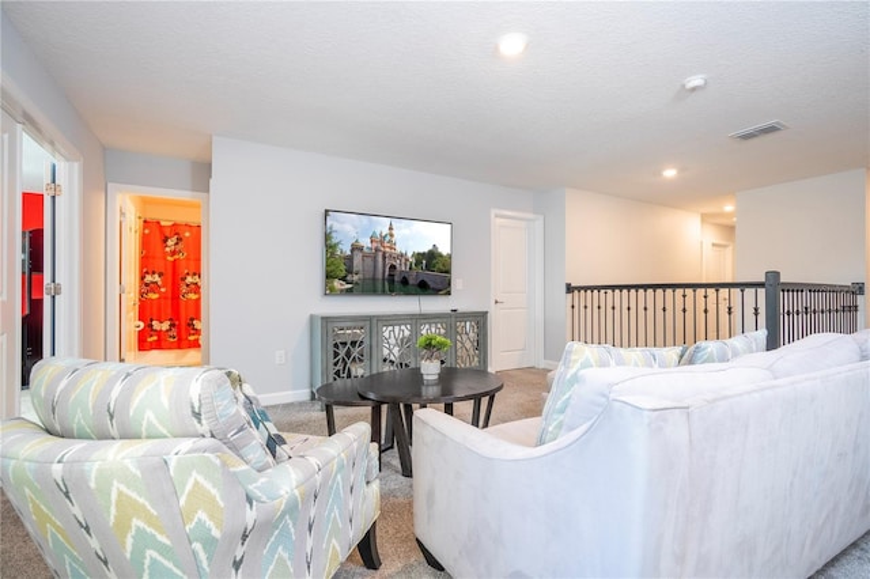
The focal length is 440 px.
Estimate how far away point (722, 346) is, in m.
1.515
